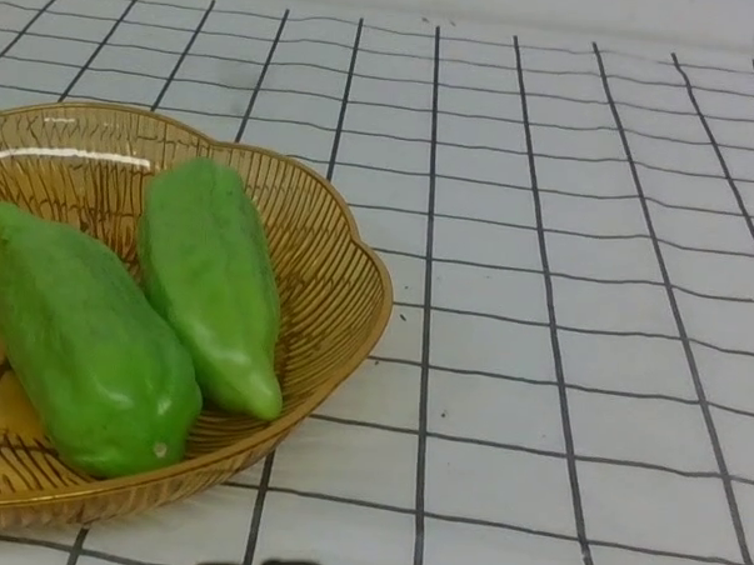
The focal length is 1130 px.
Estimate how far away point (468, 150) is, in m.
0.569
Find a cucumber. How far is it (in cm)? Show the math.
Location: (100, 361)
Edges: (14, 370), (147, 300)
Size in the image = sqrt((147 - 14)^2 + (370 - 300)^2) = 150 px
True size ≈ 4.6 cm
Distance from the camera = focal length * true size / size in the image = 1130 * 4.6 / 150 = 34.7 cm
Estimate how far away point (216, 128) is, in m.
0.575
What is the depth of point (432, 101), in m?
0.619
